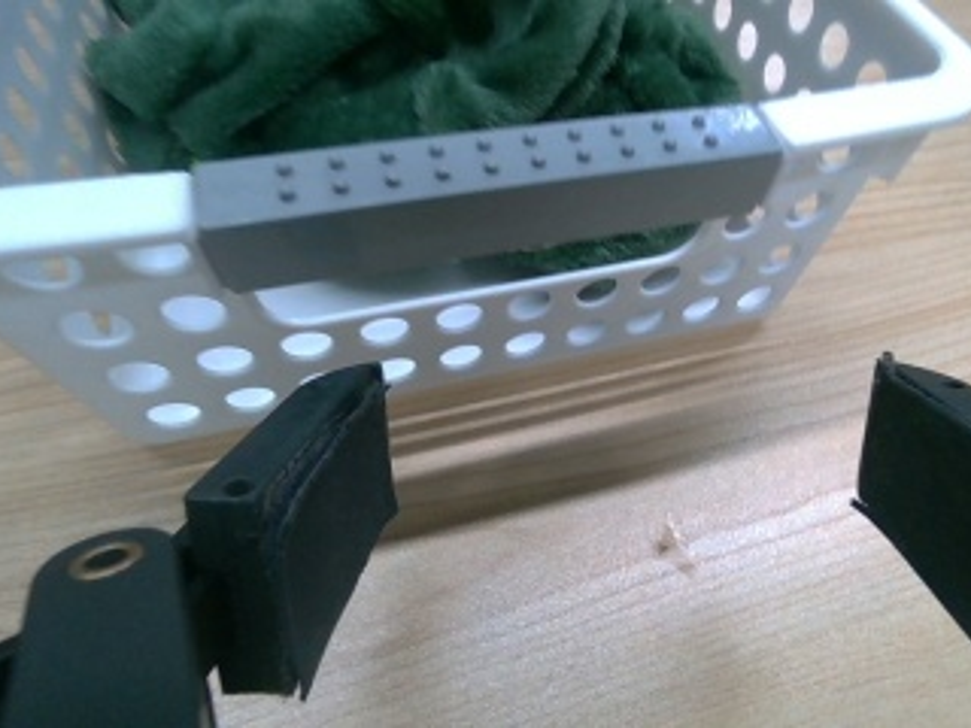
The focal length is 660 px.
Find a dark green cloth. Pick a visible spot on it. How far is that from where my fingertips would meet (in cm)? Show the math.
Where the fingertips would meet: at (615, 408), depth ≈ 11.4 cm
Dark green cloth: at (399, 59), depth ≈ 15.0 cm
Ahead = object depth - fingertip depth = 15.0 - 11.4 = 3.6 cm
Right of the fingertips ≈ -4.6 cm
Down from the fingertips ≈ -7.7 cm
Total distance = √(ahead² + right² + down²) = √(3.6² + (-4.6)² + (-7.7)²) = 9.7 cm
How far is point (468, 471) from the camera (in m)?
0.144
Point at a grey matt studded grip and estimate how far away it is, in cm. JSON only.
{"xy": [493, 189], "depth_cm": 8.6}
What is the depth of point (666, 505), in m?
0.144
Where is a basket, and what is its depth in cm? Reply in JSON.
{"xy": [98, 213], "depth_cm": 7.7}
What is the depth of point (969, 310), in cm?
18.3
